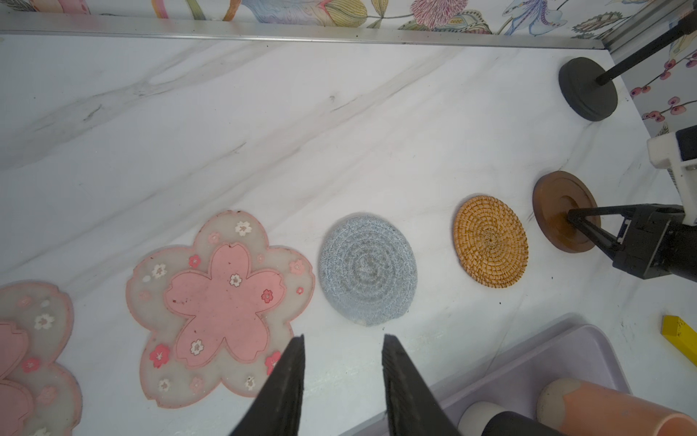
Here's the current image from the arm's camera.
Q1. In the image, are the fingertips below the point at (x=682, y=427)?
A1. nope

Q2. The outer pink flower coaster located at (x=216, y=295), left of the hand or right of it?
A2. left

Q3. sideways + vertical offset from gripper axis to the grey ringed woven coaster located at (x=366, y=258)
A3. 2 cm to the right and 7 cm down

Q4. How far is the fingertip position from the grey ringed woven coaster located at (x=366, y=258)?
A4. 16 cm

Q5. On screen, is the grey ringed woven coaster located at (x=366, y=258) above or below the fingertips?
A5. above

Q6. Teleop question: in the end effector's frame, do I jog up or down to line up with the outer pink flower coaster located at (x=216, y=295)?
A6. down

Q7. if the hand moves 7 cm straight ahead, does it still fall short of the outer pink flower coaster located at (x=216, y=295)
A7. yep

